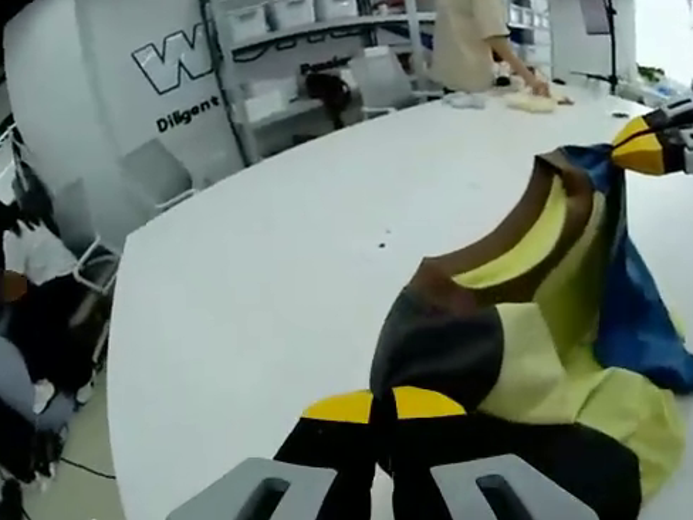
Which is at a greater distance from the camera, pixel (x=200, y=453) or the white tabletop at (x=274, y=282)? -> white tabletop at (x=274, y=282)
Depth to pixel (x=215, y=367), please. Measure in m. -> 0.320
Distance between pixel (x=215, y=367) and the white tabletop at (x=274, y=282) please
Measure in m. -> 0.147
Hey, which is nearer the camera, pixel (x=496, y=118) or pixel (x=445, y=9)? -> pixel (x=496, y=118)
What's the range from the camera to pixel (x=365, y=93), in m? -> 1.746
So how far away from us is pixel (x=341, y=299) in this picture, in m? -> 0.362
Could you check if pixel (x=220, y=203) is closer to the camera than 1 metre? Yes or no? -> Yes
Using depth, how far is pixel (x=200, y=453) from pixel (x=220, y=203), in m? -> 0.574
